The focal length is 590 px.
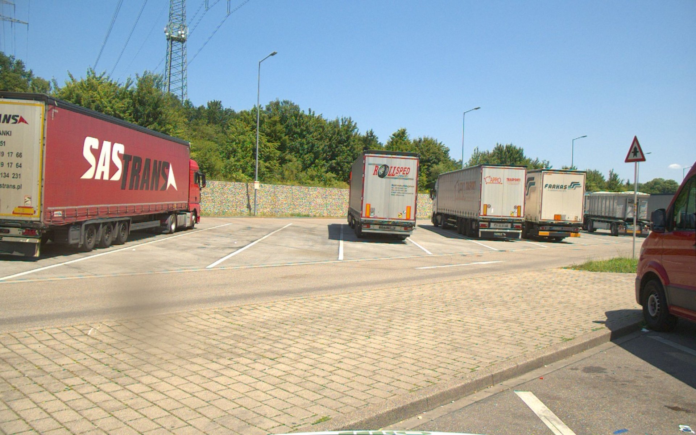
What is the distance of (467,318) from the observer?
7.96m

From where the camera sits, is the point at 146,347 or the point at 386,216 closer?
the point at 146,347

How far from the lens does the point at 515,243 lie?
3076 cm

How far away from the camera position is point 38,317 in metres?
7.80

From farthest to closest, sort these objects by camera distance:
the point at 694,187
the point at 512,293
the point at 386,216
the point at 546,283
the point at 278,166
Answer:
1. the point at 278,166
2. the point at 386,216
3. the point at 546,283
4. the point at 512,293
5. the point at 694,187

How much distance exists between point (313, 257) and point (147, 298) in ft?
32.1

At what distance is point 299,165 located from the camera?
184 ft

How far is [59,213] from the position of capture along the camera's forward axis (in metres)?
15.5

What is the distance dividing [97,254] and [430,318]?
41.3 feet

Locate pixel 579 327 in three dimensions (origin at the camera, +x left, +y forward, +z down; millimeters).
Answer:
(-2964, 7684, 1420)

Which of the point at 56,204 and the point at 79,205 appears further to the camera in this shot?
the point at 79,205

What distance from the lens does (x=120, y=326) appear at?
22.0 ft

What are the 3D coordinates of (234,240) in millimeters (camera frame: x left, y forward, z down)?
(4886, 23933, 1051)

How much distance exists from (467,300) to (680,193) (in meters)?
3.41

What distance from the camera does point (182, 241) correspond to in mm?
22681

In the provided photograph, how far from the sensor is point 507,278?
12663 millimetres

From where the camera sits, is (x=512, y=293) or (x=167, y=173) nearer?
(x=512, y=293)

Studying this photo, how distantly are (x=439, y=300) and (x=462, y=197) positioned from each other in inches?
1101

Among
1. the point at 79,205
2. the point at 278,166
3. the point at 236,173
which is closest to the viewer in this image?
the point at 79,205

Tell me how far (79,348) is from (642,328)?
7.16m

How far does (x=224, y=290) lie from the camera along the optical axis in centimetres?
1080

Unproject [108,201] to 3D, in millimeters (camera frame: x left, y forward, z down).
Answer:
(7836, 18678, -399)

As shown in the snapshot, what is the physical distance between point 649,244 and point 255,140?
45280 mm
